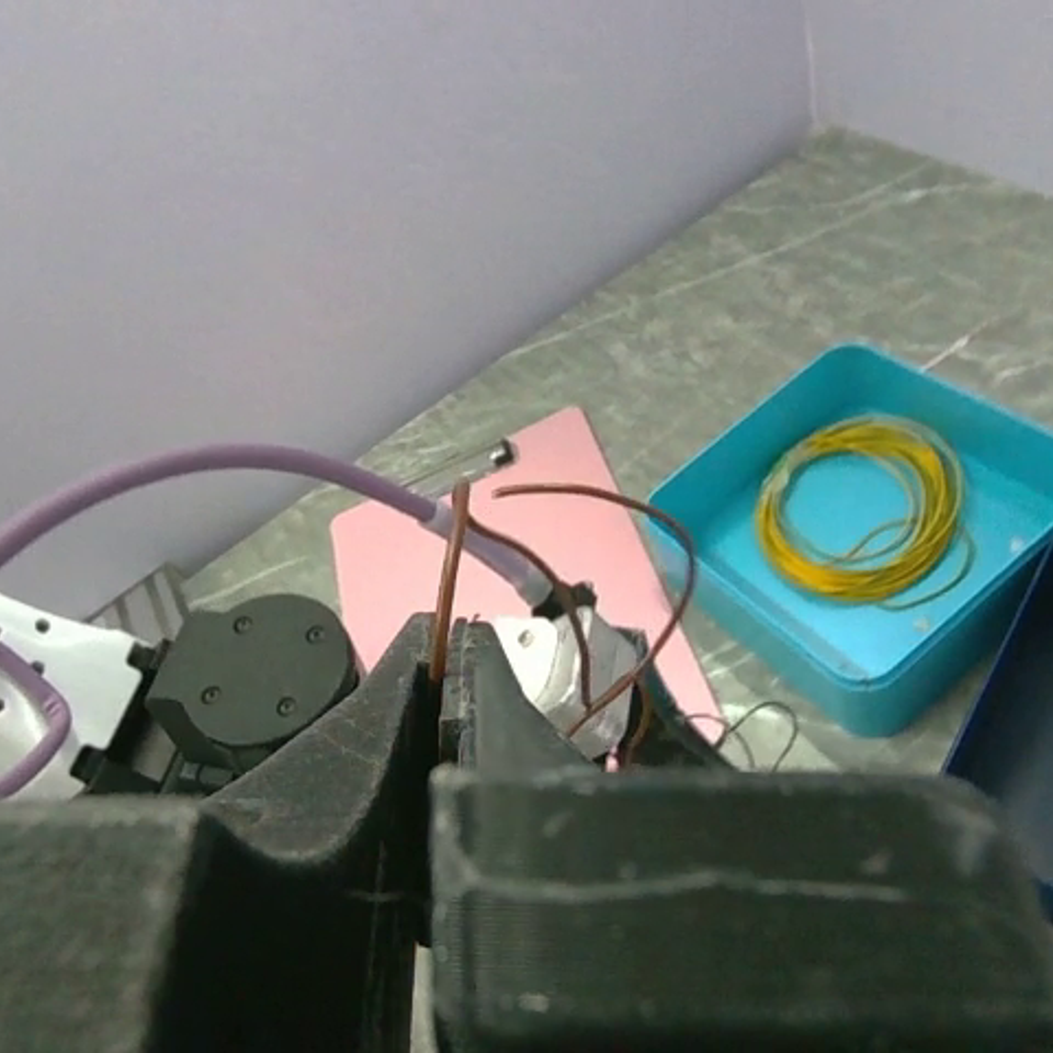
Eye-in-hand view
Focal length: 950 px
The teal tray at (1018, 459) lands on which side, right or left, if the image is flipped top-to-bottom? -> right
One statement says the teal tray at (1018, 459) is right of the image centre; another says it is left. Which should be accepted, the first or the second? -> the first
